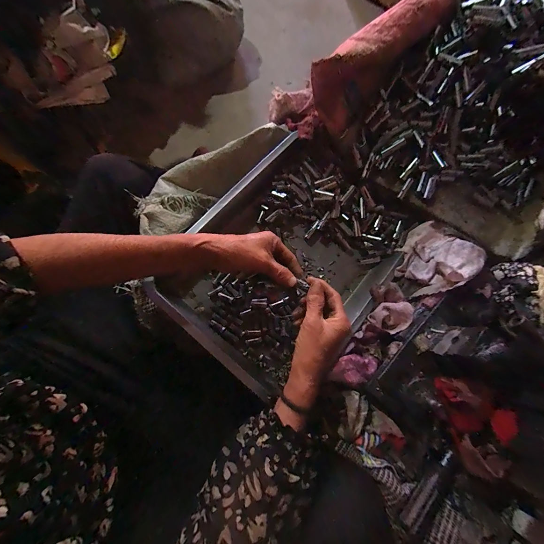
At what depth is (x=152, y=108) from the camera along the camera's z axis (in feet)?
3.14

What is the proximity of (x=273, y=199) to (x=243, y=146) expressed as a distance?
107mm

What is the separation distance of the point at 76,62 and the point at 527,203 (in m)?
1.12

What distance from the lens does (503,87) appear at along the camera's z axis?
364 mm

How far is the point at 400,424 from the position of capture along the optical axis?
14.12 inches

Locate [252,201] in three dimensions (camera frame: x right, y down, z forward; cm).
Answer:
(-3.3, -11.9, 43.7)

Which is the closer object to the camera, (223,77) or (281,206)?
(281,206)

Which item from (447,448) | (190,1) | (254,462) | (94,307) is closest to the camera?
(254,462)

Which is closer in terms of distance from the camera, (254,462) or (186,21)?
(254,462)

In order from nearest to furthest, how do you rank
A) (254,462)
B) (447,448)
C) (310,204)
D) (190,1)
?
(254,462)
(447,448)
(310,204)
(190,1)

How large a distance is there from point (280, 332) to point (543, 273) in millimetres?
319

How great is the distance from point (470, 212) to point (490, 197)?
0.140 feet

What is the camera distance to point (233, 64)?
99.8 cm

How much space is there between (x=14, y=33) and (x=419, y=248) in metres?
1.14

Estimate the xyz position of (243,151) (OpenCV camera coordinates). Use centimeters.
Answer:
(-4.9, -20.9, 45.3)

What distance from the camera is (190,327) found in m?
0.37

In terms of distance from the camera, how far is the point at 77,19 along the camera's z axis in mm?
698

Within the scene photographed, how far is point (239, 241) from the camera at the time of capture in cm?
32.3

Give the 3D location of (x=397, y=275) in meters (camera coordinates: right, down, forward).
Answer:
(0.198, 0.004, 0.412)

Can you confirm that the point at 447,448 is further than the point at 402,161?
No

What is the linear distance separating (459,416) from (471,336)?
96 mm

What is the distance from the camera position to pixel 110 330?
40.2 cm

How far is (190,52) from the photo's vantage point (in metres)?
0.93
